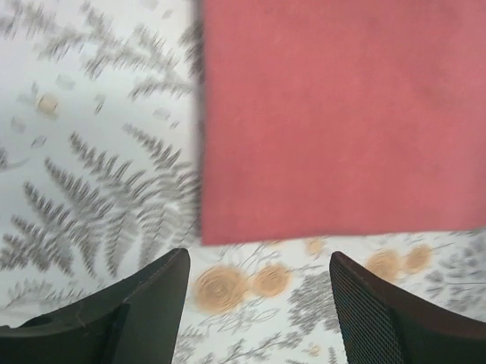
Does the dusty rose-red cloth t-shirt located at x=362, y=116 sit on the left-hand side of the gripper in this picture? -> no
Quick one: depth of the dusty rose-red cloth t-shirt located at x=362, y=116? -> around 23.7 cm
